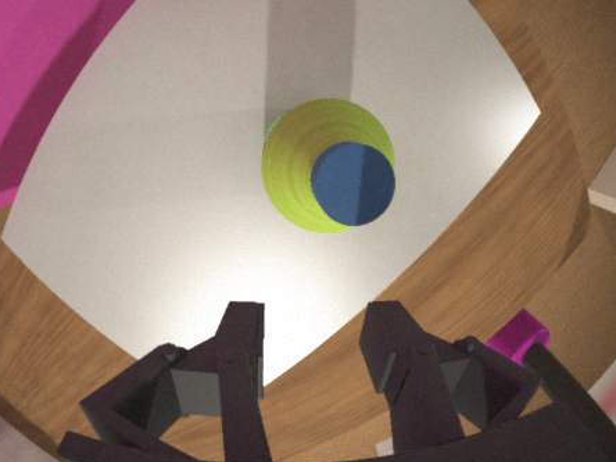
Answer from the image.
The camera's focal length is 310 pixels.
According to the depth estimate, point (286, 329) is 0.305 m from the camera.
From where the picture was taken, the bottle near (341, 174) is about 0.105 m away.
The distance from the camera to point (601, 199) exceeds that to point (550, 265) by 0.869 m.
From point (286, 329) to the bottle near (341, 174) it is 0.237 m.
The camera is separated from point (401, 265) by 0.297 m.
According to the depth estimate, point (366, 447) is 1.754 m from the camera.
